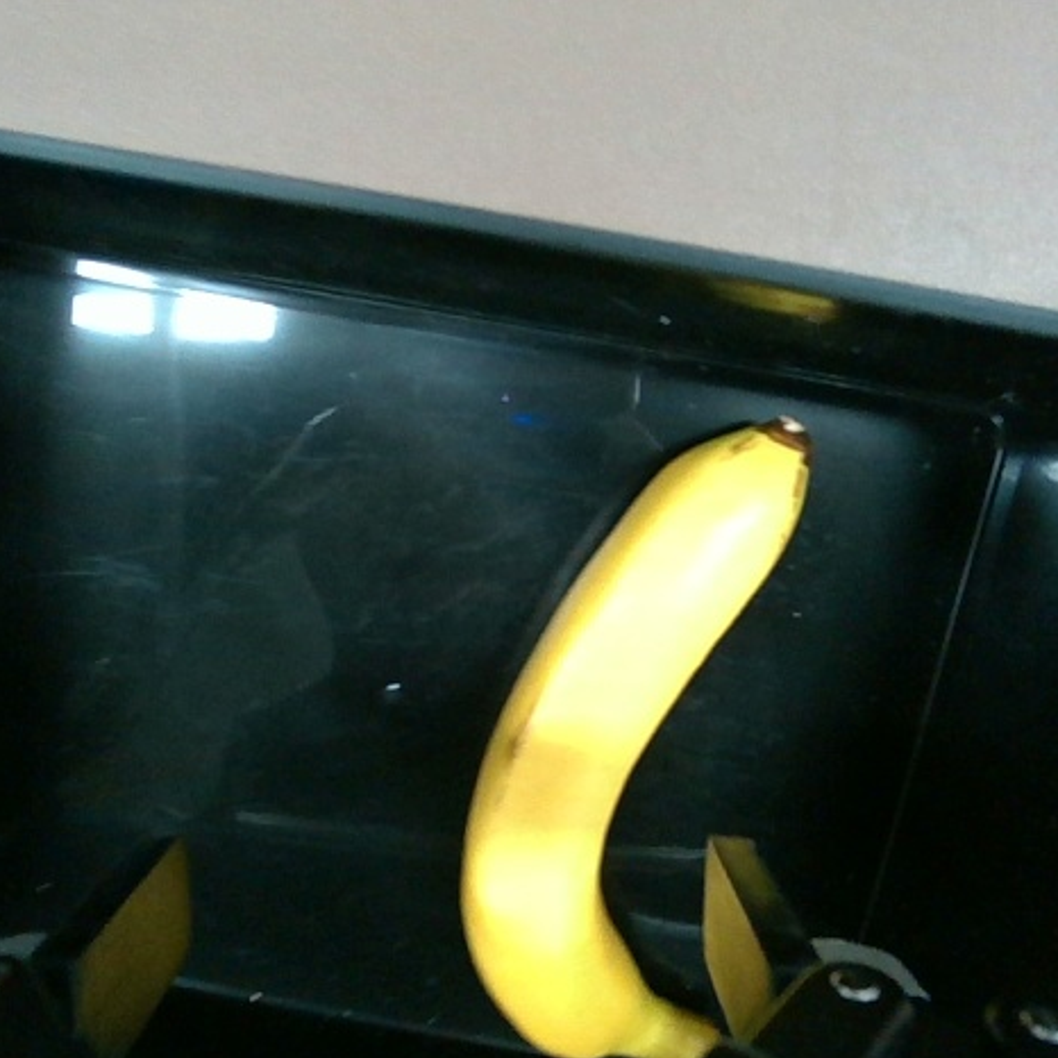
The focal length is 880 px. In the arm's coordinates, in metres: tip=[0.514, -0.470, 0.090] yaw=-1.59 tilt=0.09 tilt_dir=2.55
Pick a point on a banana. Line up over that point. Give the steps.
Banana: at (693, 548)
Going straight down, the gripper lands at: (481, 716)
Gap right in the picture ≈ 0.054 m
Gap up in the picture ≈ 0.055 m
Picture right, in the arm's axes = (cos(yaw), sin(yaw)) = (cos(-1.59), sin(-1.59)) = (-0.019, -1.000)
Picture up, in the arm's axes = (-sin(yaw), cos(yaw)) = (1.000, -0.019)
Move = gap right × picture right + gap up × picture up = 0.054 × (-0.019, -1.000) + 0.055 × (1.000, -0.019) = (0.054, -0.055) m
Target = tip + move = (0.514, -0.470) + (0.054, -0.055) = (0.568, -0.525) m
Distance to move = √(0.054² + (-0.055)²) = 0.077 m
Lined up to begin with (within 0.02 m)? 0.077 ≥ 0.02, so no
